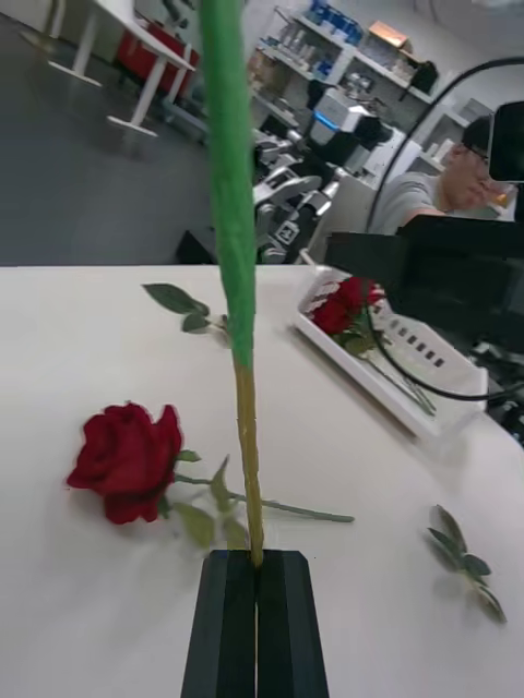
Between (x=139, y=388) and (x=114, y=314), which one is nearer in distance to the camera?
(x=139, y=388)

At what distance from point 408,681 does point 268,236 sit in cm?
234.6

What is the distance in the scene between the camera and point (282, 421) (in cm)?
55.6

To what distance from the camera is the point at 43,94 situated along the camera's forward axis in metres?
3.55

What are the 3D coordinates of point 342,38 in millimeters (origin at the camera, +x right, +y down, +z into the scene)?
(1029, -3875, 5268)

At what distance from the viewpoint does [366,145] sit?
7.282ft

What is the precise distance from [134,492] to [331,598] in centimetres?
21.2

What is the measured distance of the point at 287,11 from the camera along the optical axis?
207.55 inches

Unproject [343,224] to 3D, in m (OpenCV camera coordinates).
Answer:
(0.301, -0.451, 1.536)

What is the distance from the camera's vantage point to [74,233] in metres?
2.18

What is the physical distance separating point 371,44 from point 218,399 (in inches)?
243.78

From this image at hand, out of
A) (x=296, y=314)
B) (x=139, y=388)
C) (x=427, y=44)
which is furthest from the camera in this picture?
(x=427, y=44)

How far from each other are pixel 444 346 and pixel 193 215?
2.79 m

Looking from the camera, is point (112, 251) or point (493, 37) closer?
point (112, 251)

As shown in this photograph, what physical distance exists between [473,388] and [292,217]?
5.687 ft

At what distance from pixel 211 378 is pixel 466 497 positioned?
18.14 inches

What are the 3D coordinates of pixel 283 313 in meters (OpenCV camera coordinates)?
(0.046, -0.069, 0.828)

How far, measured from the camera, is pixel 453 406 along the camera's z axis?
83.3 centimetres

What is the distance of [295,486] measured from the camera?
47.6 cm

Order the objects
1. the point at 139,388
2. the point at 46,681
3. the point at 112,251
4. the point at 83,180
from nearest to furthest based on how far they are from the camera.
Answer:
the point at 46,681 → the point at 139,388 → the point at 112,251 → the point at 83,180

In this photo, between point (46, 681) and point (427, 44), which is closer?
point (46, 681)

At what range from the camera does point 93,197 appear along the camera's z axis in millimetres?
2592

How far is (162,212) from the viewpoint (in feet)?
9.96
